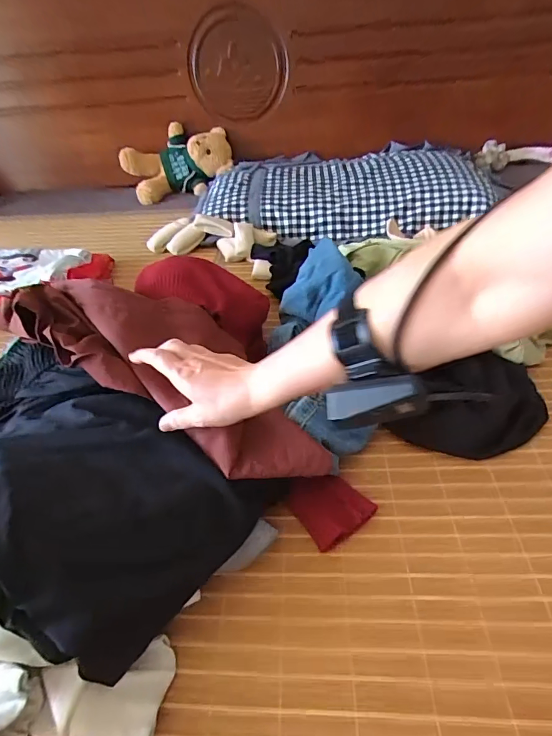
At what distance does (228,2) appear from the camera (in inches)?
32.25

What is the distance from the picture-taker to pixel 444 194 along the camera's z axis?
88.7cm

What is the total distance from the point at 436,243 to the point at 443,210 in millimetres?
673

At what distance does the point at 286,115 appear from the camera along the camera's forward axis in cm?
107.4

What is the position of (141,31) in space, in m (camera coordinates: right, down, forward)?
(-0.284, -0.710, 0.912)

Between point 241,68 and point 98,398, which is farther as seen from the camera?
point 241,68

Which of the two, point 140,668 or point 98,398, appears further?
point 98,398

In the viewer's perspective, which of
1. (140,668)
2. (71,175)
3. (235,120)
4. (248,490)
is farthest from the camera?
(71,175)

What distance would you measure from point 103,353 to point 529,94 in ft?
3.700

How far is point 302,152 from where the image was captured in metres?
1.121

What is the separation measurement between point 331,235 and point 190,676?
0.798m

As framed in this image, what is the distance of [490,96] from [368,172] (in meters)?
0.362

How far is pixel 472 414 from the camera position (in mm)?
534

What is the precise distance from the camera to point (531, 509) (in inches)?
17.76

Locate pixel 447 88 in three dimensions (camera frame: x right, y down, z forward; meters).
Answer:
(0.394, -0.641, 0.982)

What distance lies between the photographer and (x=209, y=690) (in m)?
0.353

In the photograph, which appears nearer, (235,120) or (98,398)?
(98,398)

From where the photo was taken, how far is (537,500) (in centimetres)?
45.8

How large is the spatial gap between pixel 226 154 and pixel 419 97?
1.543ft

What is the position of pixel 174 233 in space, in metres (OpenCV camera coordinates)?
(-0.216, -0.285, 0.912)

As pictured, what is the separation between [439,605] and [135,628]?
0.883 ft

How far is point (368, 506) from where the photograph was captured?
0.464 m

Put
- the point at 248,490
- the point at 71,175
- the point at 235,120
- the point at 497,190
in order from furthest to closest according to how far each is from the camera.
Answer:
the point at 71,175 > the point at 235,120 > the point at 497,190 > the point at 248,490
